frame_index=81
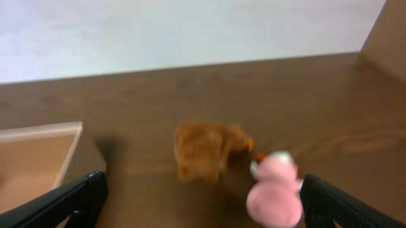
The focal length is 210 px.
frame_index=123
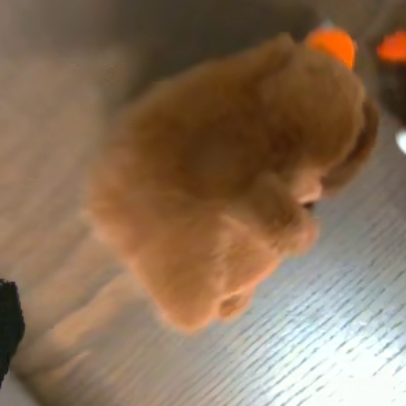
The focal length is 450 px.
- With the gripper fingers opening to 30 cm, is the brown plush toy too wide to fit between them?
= no
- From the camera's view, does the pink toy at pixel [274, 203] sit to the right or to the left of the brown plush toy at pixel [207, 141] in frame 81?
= right
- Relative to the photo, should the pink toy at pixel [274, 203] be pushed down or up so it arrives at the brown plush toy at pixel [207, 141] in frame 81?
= up
